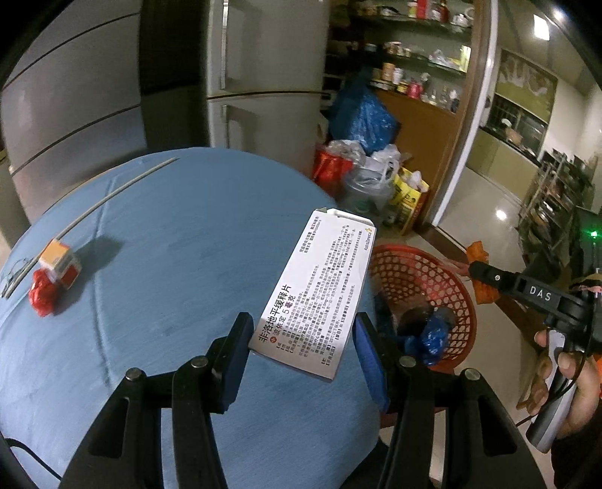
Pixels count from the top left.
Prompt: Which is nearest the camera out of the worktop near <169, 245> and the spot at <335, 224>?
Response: spot at <335, 224>

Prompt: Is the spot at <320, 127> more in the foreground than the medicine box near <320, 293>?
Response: No

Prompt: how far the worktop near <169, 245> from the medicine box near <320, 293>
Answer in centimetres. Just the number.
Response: 25.4

